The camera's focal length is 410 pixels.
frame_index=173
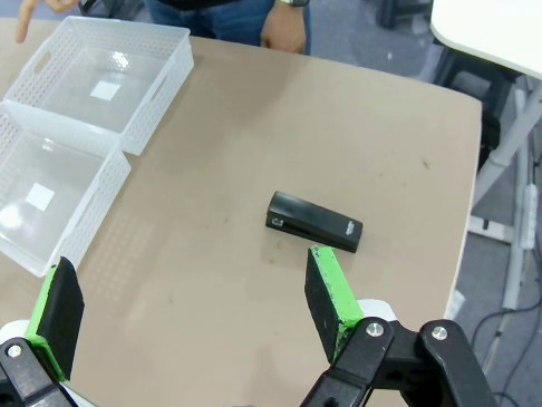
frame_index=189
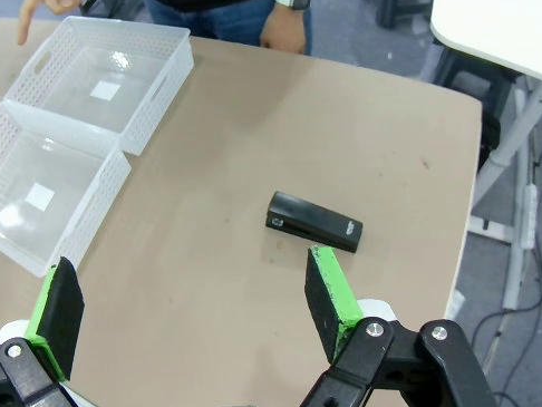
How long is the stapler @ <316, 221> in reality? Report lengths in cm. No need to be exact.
Roughly 11 cm.
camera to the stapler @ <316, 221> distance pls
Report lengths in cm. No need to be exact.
Roughly 45 cm from the viewpoint.
